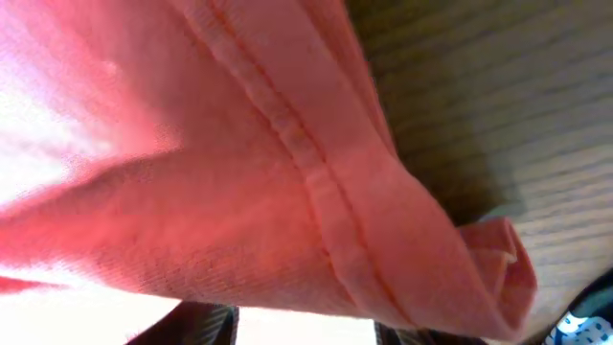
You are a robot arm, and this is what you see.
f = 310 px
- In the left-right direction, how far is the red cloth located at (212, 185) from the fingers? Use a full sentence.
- Compared with the fingertips, the red cloth located at (212, 185) sits off to the side by 2.0 cm to the left.
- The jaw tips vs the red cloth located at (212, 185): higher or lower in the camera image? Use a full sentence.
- The jaw tips are lower in the camera image.
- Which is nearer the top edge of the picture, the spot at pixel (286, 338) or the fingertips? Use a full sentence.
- The fingertips are nearer the top of the picture than the spot at pixel (286, 338).
